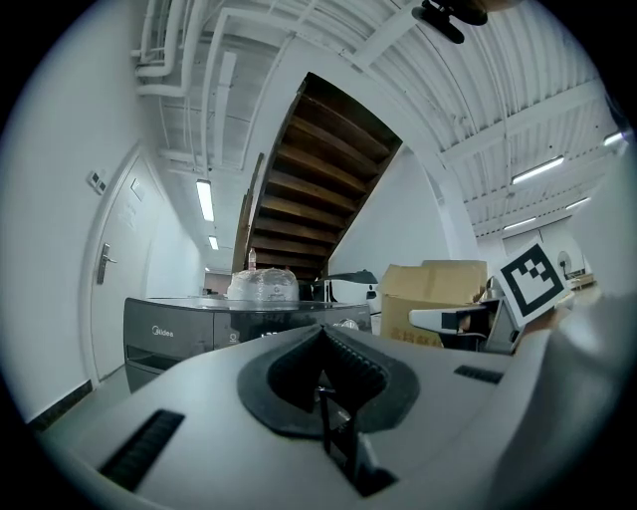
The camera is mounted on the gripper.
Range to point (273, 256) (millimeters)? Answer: 2105 mm
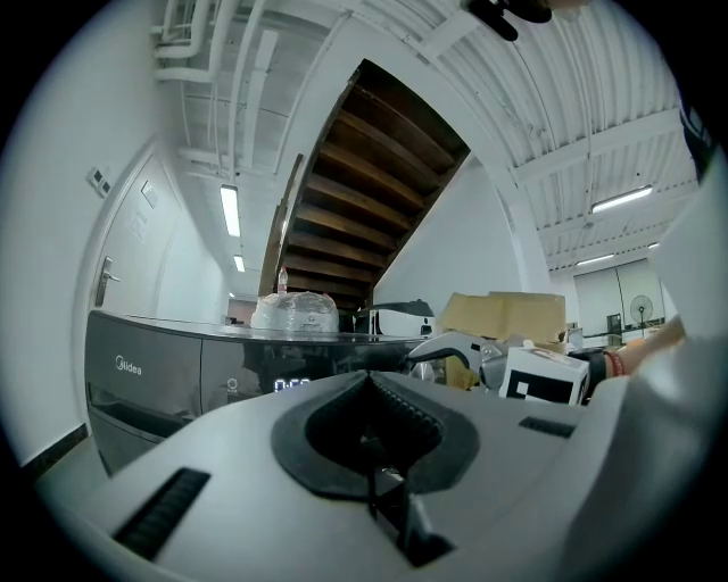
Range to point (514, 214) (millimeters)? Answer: 1667 mm
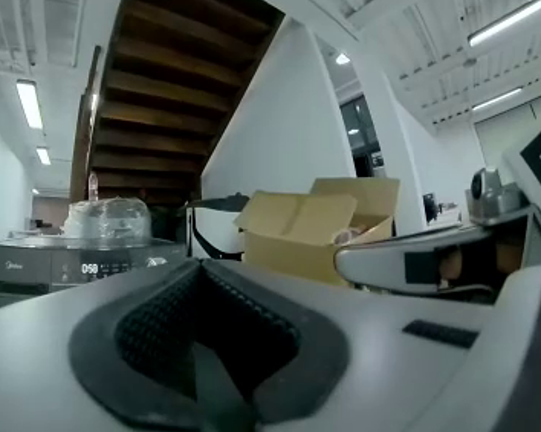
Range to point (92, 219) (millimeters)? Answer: 1160 mm
